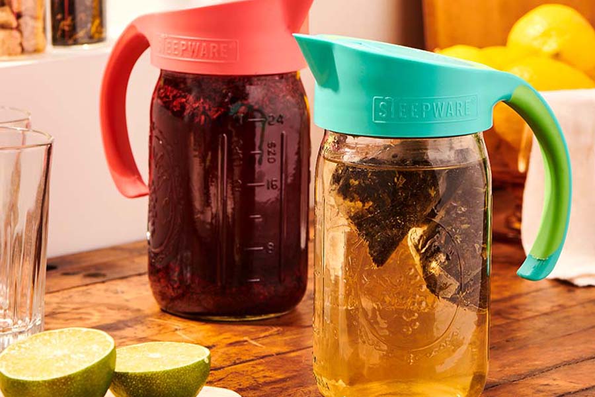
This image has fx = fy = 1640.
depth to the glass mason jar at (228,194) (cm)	103
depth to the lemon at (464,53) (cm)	123
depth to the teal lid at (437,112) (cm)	86
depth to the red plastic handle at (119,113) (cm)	108
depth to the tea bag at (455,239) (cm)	90
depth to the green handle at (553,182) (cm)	91
